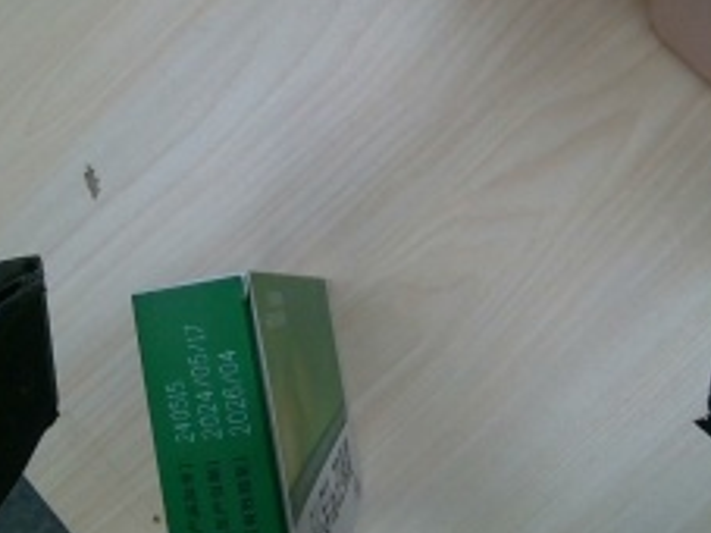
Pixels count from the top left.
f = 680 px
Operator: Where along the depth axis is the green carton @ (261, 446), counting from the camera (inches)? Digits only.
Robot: 5.9
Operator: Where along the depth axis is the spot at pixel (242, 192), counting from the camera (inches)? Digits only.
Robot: 11.7
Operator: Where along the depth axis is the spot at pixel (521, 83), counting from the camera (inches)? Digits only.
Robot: 11.4
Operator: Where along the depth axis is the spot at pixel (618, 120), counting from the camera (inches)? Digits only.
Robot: 11.3
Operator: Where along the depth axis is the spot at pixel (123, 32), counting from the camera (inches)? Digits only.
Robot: 11.9
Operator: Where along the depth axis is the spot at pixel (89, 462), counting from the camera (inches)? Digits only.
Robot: 11.8
